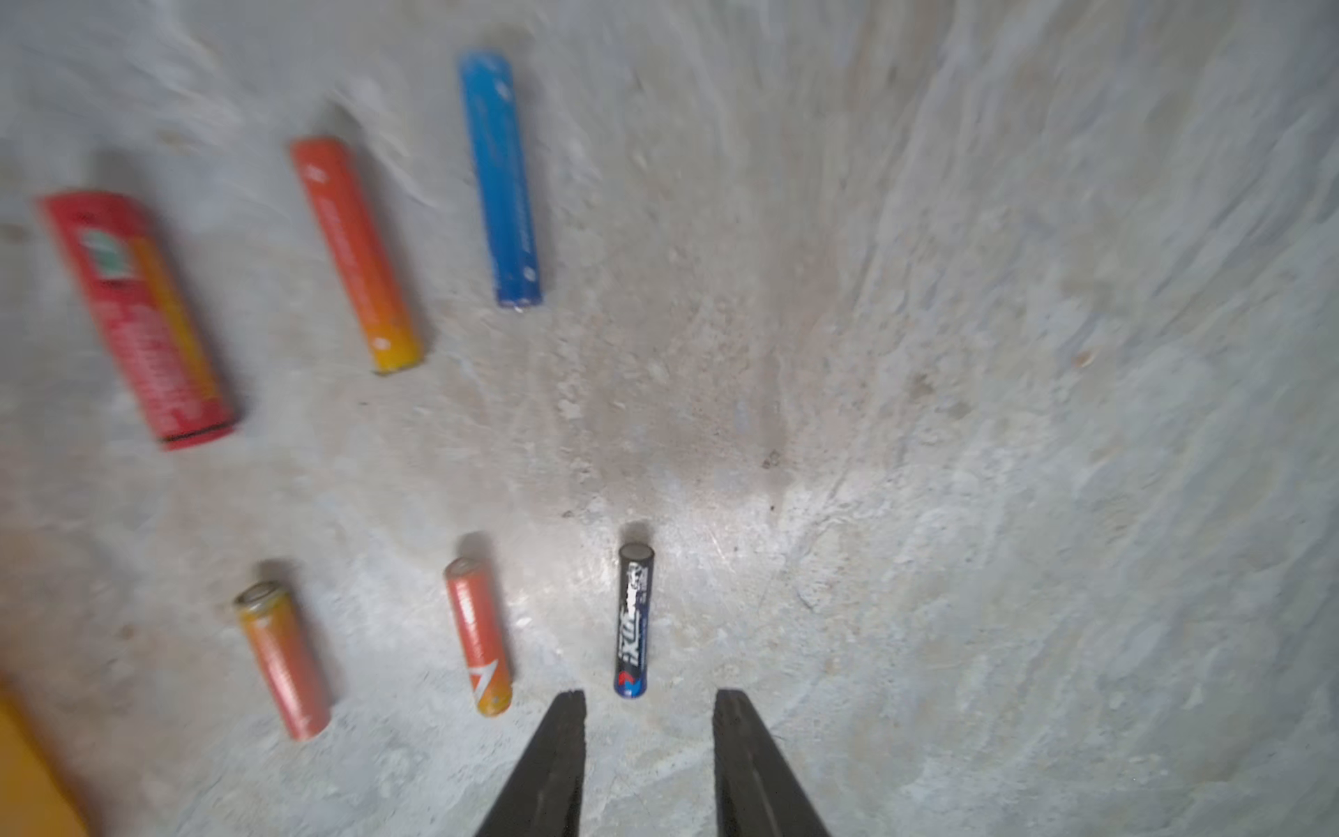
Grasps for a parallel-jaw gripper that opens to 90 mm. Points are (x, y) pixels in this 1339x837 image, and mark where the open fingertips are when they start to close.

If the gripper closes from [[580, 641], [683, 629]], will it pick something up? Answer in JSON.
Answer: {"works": true}

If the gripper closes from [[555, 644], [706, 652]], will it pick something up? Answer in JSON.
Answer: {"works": true}

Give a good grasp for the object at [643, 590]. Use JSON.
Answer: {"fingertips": [[595, 623], [670, 629]]}

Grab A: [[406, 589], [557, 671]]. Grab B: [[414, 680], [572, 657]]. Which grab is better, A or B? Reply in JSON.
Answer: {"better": "B", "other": "slips"}

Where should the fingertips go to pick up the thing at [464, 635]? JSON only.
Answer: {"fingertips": [[428, 638], [541, 622]]}

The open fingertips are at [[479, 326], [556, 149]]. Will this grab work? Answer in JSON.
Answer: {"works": false, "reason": "slips"}

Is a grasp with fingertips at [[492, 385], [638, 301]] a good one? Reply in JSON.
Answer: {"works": false, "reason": "misses"}

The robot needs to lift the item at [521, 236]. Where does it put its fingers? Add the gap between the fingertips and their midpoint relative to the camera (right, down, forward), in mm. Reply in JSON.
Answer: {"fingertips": [[433, 203], [582, 187]], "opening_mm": 33, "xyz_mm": [-31, -51, 103]}

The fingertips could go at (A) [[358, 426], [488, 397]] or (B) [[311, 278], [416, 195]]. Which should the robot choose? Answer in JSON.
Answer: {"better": "B", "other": "misses"}

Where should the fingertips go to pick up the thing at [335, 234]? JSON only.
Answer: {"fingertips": [[300, 282], [443, 247]]}

